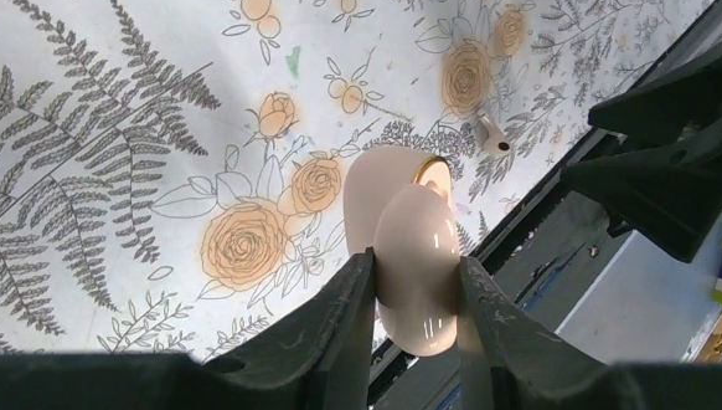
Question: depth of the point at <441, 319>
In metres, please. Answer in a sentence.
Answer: As far as I can tell, the point at <441, 319> is 0.139 metres from the camera.

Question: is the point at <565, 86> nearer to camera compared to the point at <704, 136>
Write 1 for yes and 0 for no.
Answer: 0

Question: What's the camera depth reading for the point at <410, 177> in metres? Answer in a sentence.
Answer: Measured from the camera, the point at <410, 177> is 0.149 metres away.

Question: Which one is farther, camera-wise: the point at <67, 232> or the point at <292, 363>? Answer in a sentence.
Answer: Of the point at <67, 232> and the point at <292, 363>, the more remote from the camera is the point at <67, 232>.

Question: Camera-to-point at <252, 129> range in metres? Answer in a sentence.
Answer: The distance between the lens and the point at <252, 129> is 0.223 metres.

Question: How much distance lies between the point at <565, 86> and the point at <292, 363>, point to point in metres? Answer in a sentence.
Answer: The point at <565, 86> and the point at <292, 363> sit about 0.329 metres from each other.

